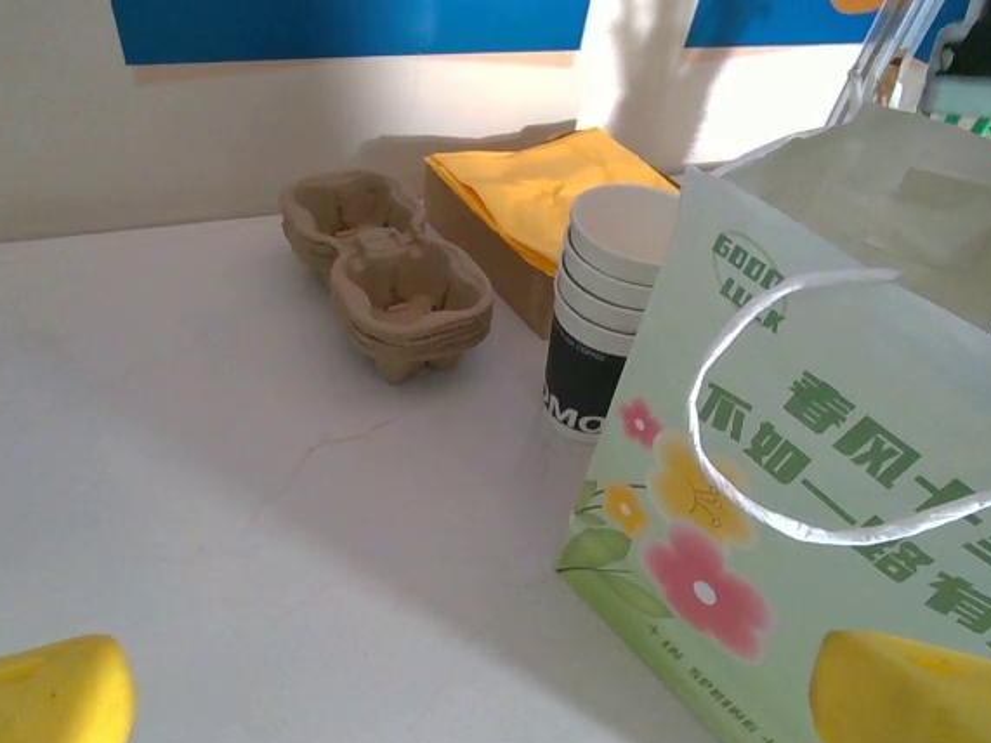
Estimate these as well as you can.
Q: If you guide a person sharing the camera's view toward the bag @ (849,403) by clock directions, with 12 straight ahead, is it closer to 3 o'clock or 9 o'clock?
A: 3 o'clock.
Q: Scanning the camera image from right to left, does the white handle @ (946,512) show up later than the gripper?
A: No.
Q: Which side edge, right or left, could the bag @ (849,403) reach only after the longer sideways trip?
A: Left.
